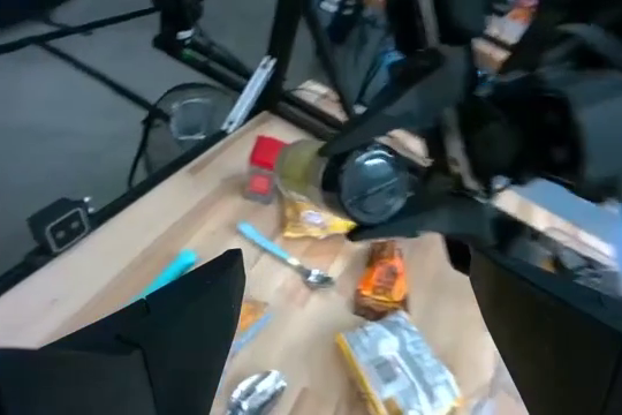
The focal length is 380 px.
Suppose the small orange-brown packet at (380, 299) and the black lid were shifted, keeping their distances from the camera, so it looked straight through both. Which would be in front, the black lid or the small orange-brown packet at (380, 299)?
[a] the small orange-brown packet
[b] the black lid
b
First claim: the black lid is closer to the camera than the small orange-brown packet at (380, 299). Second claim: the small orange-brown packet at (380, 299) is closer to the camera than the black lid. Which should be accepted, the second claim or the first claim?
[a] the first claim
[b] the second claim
a
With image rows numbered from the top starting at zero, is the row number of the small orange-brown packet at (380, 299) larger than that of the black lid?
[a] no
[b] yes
b
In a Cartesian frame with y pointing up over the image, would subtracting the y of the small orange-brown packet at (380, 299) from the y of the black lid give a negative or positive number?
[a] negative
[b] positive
b
